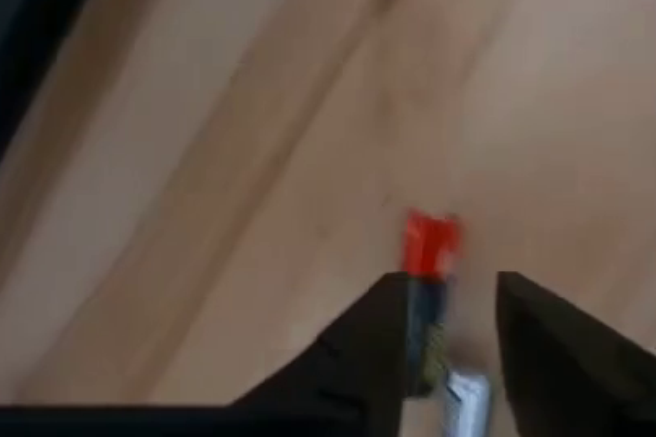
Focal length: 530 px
Q: how do i move the hand so it points straight at the silvery battery located at (468, 389), left/right and up/down
Roughly is fine.
A: 9 mm right, 39 mm down
Q: Forward distance along the tool axis, fingertips to the silvery battery located at (468, 389)? Roughly is fine.
A: 19 mm
